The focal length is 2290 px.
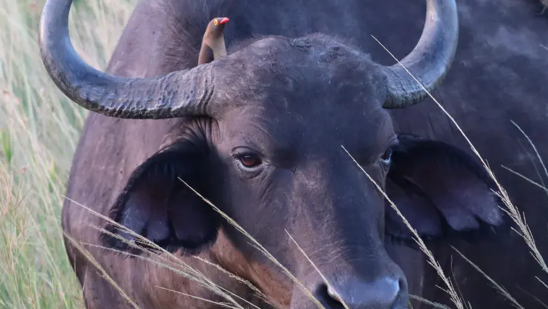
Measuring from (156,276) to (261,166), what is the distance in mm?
978

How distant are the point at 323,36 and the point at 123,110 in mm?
751

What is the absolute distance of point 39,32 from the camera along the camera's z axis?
270 inches

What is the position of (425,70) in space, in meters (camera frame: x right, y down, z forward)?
(0.48, -0.26, 7.19)

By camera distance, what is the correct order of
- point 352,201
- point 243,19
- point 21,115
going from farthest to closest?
1. point 21,115
2. point 243,19
3. point 352,201

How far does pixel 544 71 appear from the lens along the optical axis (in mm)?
9209

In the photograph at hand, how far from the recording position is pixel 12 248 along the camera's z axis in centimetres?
849

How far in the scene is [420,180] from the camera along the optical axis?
7398mm

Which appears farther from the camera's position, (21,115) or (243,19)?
(21,115)

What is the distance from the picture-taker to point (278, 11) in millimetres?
7861

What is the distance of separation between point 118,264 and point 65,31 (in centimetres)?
105

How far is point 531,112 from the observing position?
9014 millimetres

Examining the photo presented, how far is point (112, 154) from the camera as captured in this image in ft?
25.1

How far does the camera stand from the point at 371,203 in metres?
6.48

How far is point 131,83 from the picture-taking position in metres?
6.77

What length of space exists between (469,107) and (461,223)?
1.40 meters

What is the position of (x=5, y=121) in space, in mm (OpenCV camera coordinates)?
(-1376, -167, 11727)

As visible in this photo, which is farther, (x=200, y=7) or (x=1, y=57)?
(x=1, y=57)

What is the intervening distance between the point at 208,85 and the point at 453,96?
83.3 inches

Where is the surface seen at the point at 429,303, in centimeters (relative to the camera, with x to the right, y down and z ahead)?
(48, 46, 703)

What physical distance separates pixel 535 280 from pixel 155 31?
2.14m

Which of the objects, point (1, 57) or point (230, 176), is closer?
point (230, 176)

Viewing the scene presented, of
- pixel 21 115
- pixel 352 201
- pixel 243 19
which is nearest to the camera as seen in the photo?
pixel 352 201
